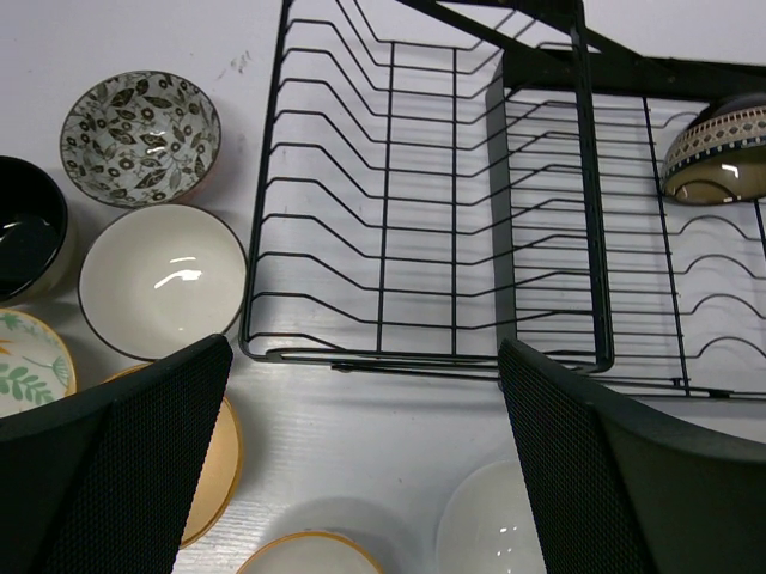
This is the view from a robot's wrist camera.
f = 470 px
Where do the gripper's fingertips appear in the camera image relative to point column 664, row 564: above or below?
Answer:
above
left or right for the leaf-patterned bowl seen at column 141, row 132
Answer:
left
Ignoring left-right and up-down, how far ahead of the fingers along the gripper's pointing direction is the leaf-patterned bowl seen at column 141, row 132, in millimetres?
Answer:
approx. 272 millimetres
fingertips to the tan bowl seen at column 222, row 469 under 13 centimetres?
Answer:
no
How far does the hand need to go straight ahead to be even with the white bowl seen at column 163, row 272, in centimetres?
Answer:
approx. 16.5 centimetres
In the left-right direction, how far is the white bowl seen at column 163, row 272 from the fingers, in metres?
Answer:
left by 0.170 metres
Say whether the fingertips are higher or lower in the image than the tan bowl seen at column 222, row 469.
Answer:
higher
